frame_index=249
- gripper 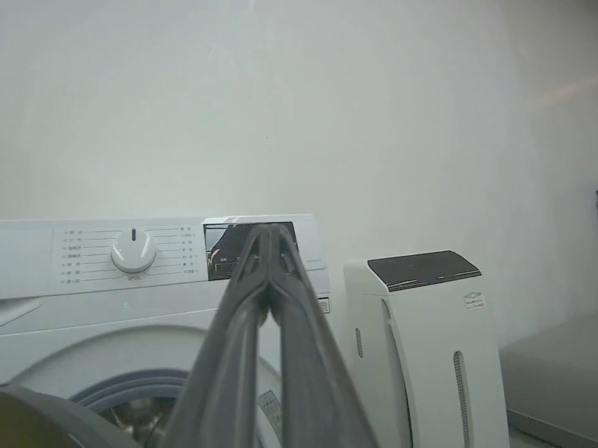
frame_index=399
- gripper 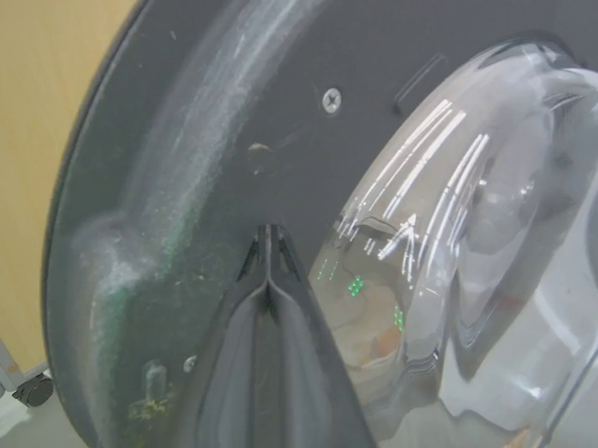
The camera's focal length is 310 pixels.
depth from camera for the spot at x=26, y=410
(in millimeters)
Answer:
Depth: 627 mm.
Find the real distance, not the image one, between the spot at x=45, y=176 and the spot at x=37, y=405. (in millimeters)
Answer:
~538 mm
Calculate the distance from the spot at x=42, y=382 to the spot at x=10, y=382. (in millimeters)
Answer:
My estimate is 64 mm.
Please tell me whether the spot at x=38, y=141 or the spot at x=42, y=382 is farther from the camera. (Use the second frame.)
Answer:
The spot at x=42, y=382, I'd say.
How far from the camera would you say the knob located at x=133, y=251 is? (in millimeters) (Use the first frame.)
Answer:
It's roughly 389 mm from the lens.
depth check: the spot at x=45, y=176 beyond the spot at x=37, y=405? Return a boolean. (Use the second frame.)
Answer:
False
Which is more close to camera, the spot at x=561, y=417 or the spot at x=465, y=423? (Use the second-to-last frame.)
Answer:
It's the spot at x=465, y=423.
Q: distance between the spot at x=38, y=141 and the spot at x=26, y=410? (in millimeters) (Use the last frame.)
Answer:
It comes to 614 mm.
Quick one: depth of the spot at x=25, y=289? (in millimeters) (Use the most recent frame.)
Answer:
Depth: 567 mm.
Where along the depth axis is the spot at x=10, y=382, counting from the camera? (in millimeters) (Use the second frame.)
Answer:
About 601 mm from the camera.
